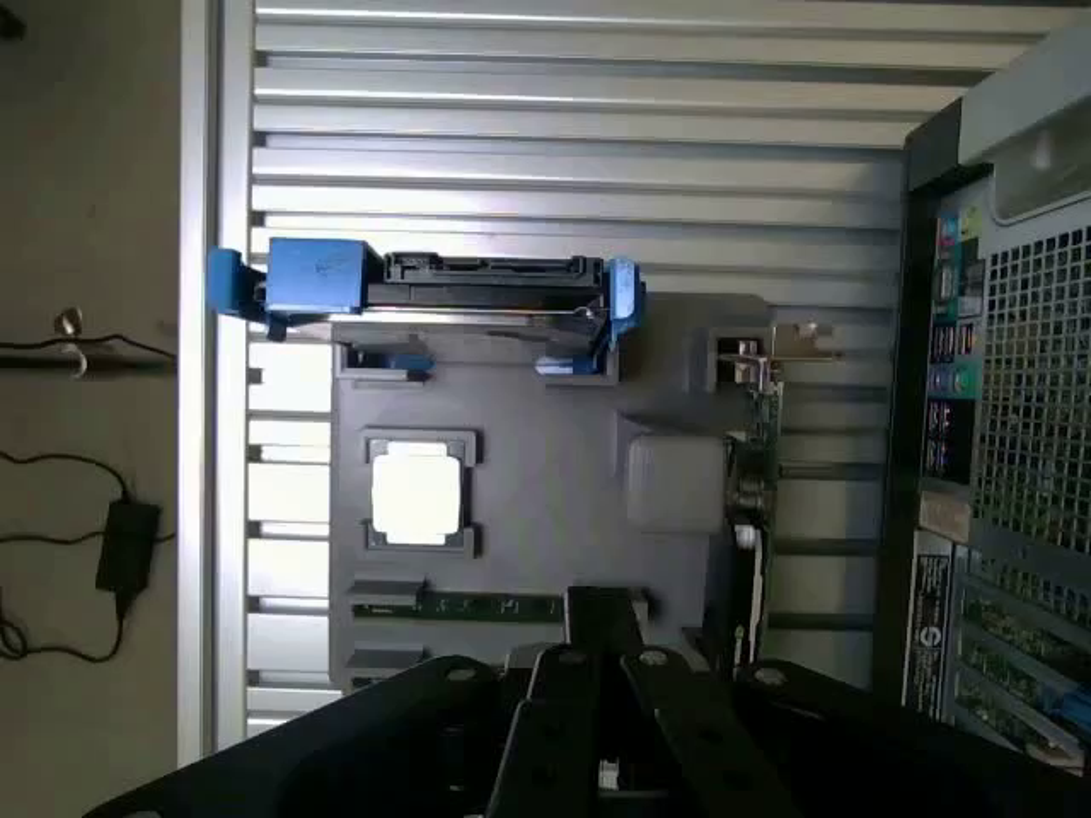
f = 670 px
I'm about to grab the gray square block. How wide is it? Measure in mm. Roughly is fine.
about 29 millimeters

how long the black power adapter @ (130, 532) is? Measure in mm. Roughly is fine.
about 203 millimeters

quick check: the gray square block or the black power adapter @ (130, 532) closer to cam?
the gray square block

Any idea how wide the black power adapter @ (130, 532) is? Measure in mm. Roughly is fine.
about 90 millimeters

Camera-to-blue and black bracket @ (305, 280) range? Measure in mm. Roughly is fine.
about 181 millimeters

